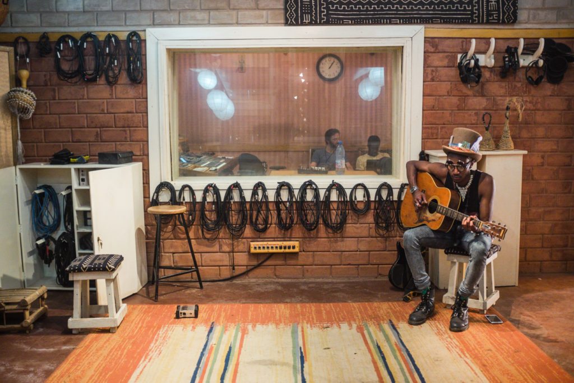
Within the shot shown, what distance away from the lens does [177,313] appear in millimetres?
4969

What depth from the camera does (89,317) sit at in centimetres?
487

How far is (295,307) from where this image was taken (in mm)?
5223

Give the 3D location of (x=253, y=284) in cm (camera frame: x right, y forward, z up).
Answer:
(-34, 594, -93)

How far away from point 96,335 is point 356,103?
3.37m

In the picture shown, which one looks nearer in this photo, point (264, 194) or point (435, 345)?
point (435, 345)

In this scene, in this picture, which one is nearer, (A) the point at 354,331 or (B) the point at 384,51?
(A) the point at 354,331

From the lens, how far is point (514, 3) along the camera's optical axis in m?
5.79

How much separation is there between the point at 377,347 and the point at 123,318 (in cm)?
214

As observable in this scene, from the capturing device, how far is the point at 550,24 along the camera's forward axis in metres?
5.88

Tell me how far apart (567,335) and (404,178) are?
7.01ft

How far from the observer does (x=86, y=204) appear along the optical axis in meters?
5.53

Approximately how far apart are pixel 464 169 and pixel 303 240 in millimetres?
1921

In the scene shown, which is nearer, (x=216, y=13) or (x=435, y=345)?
(x=435, y=345)

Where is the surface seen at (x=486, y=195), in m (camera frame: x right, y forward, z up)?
(1.61, 4.77, -0.04)

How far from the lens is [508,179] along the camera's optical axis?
561 cm

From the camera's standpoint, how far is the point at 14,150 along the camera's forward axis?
227 inches

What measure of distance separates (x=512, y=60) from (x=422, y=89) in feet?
2.98

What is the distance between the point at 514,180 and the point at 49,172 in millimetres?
4550

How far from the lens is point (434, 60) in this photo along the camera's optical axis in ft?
19.2

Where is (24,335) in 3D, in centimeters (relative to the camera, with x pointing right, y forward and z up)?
(-208, 468, -114)
